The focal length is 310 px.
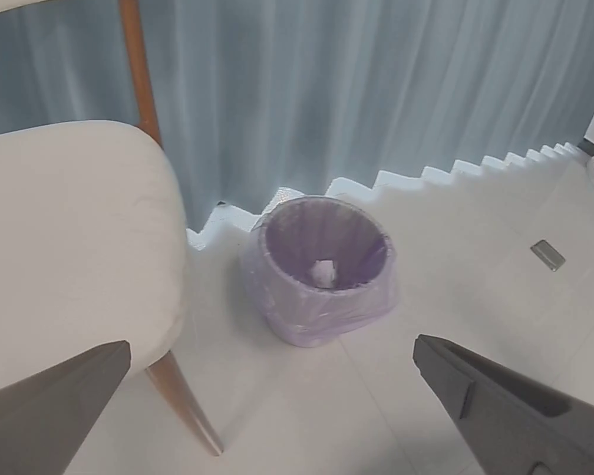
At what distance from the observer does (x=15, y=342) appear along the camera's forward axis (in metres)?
0.157

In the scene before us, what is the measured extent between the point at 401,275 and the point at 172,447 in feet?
2.238

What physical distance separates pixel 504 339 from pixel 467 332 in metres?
0.106

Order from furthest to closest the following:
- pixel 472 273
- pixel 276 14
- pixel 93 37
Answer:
pixel 472 273 > pixel 276 14 > pixel 93 37

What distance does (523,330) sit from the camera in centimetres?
70.8

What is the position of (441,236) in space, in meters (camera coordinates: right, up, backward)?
(0.467, -0.006, -0.953)

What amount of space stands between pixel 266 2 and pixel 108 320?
0.573 metres

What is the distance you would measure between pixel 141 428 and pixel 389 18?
1.095 m

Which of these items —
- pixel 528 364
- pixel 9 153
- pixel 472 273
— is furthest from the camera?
pixel 472 273

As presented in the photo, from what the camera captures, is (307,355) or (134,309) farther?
(307,355)

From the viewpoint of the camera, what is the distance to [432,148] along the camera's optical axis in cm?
102.8

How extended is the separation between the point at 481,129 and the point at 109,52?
1263 millimetres

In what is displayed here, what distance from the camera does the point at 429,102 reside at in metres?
0.892

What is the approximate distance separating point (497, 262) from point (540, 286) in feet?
0.522

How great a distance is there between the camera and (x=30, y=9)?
0.311 m

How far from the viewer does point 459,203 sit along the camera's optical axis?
1084 mm

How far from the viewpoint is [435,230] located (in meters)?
0.970

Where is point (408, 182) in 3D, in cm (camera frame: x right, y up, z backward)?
(43.9, 20.4, -115.8)

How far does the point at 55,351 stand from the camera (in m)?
0.162

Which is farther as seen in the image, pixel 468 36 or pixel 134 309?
pixel 468 36

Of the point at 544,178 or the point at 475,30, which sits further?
the point at 544,178

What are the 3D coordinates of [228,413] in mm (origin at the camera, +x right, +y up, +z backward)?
(-126, -347, -554)

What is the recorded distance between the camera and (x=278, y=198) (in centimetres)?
91.1
